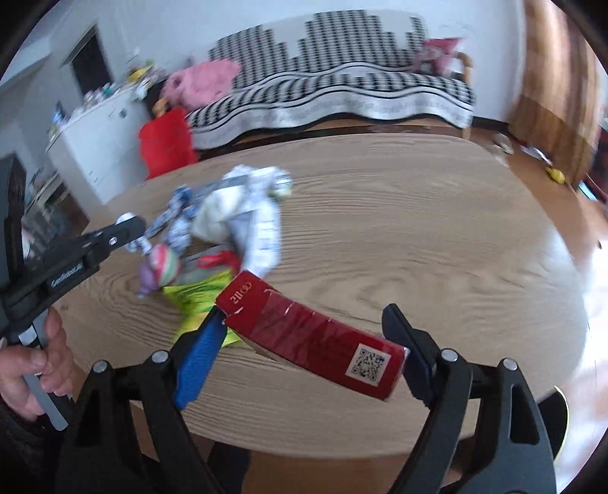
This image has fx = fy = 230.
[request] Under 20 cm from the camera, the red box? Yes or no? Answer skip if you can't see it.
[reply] Yes
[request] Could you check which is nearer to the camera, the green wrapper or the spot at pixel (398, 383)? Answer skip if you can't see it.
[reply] The spot at pixel (398, 383)
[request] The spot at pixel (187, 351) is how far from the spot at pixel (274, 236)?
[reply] Around 18.4 cm
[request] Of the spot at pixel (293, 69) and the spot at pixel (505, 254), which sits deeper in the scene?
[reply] The spot at pixel (293, 69)
